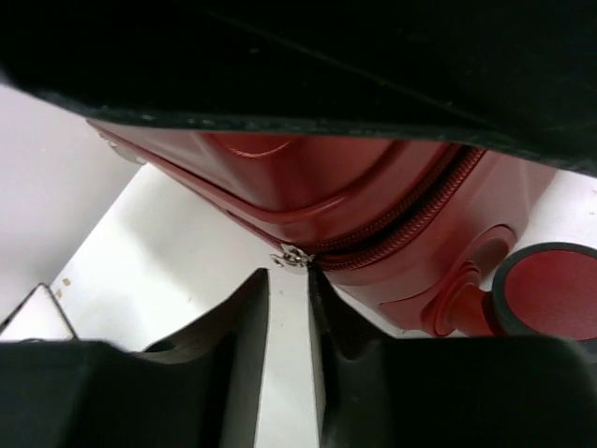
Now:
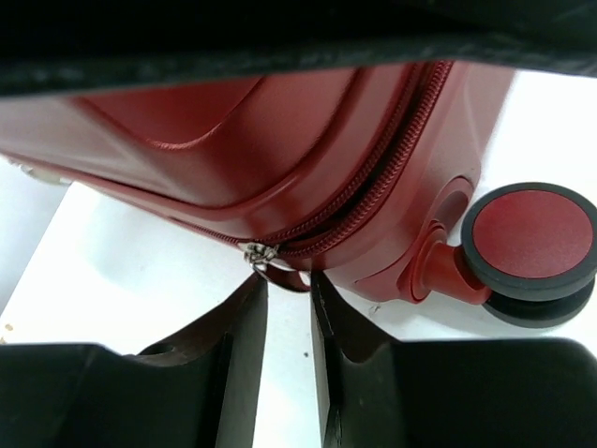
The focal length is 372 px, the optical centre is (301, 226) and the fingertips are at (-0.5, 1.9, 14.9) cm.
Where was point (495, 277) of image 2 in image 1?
[517, 329]
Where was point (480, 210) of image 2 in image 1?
[517, 261]
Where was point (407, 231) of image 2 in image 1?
[437, 267]
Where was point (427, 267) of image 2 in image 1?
[454, 306]
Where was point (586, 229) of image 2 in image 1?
out of view
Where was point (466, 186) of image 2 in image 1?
[508, 235]
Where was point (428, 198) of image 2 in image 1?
[465, 239]
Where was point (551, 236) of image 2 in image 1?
[583, 301]
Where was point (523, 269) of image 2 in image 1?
[548, 327]
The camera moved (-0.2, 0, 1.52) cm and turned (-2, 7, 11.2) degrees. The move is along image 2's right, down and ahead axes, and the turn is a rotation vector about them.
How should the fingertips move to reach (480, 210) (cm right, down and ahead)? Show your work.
Same point in image 1: (517, 261)
Lens distortion: small, but the parallax is too slight for a reliable depth
Depth by eye ~ 17.2 cm
Right of the camera = (x - centre x) * depth / focal length = (480 - 301) * 17.2 / 372 = 8.3 cm
Down from the camera = (y - centre y) * depth / focal length = (210 - 226) * 17.2 / 372 = -0.7 cm
From the fingertips = (right, down, depth) - fingertips = (8.3, -0.7, 17.2) - (-0.5, 1.9, 14.9) = (8.8, -2.6, 2.3) cm
Between the fingers? no
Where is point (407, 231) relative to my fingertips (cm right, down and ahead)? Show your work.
Same point in image 1: (437, 267)
Lens distortion: small
Corrected for the turn = (437, 267) rotated by (2, -7, -11.2) degrees = (391, 231)
Shift in x = 391 - 407 = -16 px
Pixels from centre = 391 - 301 = 90 px
Depth = (focal length * move right - pixels from centre * move ahead) / shift = (372 * (-0.2) - 90 * 1.52) / (-16) = (-74.4 - 136.8) / (-16) = -211.2 / (-16) = 13.2 cm
Right of the camera = (x - centre x) * depth / focal length = (407 - 301) * 13.2 / 372 = 3.8 cm
Down from the camera = (y - centre y) * depth / focal length = (231 - 226) * 13.2 / 372 = 0.2 cm
From the fingertips = (right, down, depth) - fingertips = (3.8, 0.2, 13.2) - (-0.5, 1.9, 14.9) = (4.3, -1.7, -1.7) cm
Between the fingers? no
